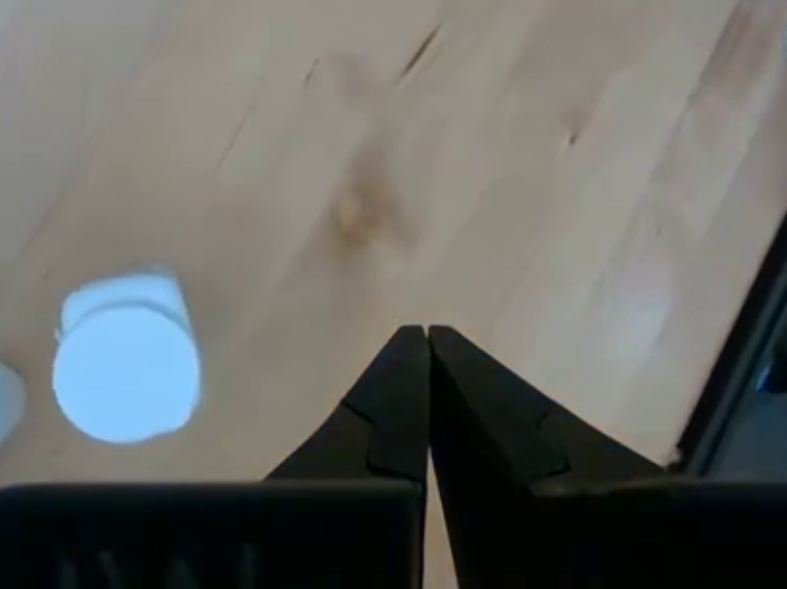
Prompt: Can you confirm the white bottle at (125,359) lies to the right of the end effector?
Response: no

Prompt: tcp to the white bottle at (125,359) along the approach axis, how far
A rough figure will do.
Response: 2 in from the fingertips.

